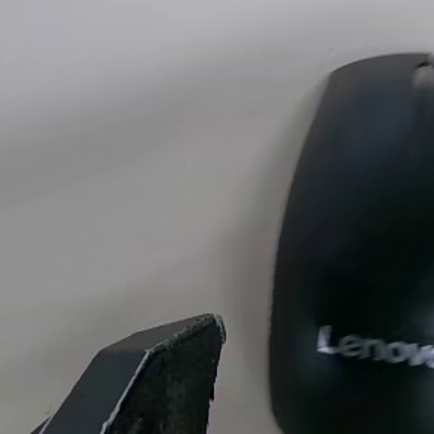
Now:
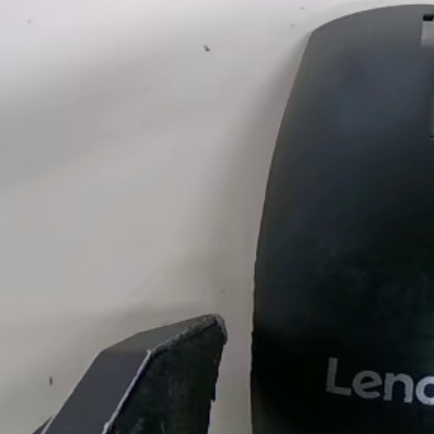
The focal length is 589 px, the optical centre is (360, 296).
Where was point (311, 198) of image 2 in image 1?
[324, 200]
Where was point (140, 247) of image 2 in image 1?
[191, 240]
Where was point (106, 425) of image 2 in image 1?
on the gripper
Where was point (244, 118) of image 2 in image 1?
[275, 140]
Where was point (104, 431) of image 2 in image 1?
on the gripper
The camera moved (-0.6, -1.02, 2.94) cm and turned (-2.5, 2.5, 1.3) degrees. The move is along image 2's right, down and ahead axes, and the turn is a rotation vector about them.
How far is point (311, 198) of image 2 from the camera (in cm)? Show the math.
In image 1: (324, 200)
Lens distortion: small
Without the rotation = (324, 200) rotated by (2.5, -2.5, -1.3) degrees = (295, 174)
Shift in y = 174 − 198 = -24 px
Pixels from centre = 174 − 296 = -122 px
Depth = (focal length × move down − pixels from centre × move ahead) ÷ shift = (589 × (-1.02) − (-122) × 2.94) ÷ (-24) = (-600.78 − (-358.68)) ÷ (-24) = -242.1 ÷ (-24) = 10.1 cm
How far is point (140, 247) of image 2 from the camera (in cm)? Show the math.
In image 1: (191, 240)
Lens distortion: small
Without the rotation = (191, 240) rotated by (2.5, -2.5, -1.3) degrees = (160, 217)
Shift in y = 217 − 247 = -30 px
Pixels from centre = 217 − 296 = -79 px
Depth = (focal length × move down − pixels from centre × move ahead) ÷ shift = (589 × (-1.02) − (-79) × 2.94) ÷ (-30) = (-600.78 − (-232.26)) ÷ (-30) = -368.52 ÷ (-30) = 12.3 cm
